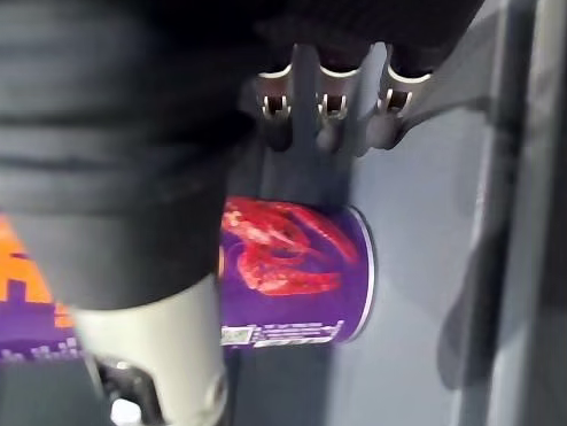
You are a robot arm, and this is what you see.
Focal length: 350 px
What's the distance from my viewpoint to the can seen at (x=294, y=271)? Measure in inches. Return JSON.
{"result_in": 5.4}
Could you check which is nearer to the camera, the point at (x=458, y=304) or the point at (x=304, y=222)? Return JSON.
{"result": "point at (x=458, y=304)"}
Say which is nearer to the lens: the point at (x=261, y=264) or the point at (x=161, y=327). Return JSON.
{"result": "point at (x=161, y=327)"}
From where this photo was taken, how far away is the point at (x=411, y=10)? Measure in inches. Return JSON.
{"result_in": 2.6}
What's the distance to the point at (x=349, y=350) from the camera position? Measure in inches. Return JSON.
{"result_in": 6.4}
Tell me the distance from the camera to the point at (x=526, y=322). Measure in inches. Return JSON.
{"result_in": 3.9}
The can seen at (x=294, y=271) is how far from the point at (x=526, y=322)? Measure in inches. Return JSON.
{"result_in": 3.0}
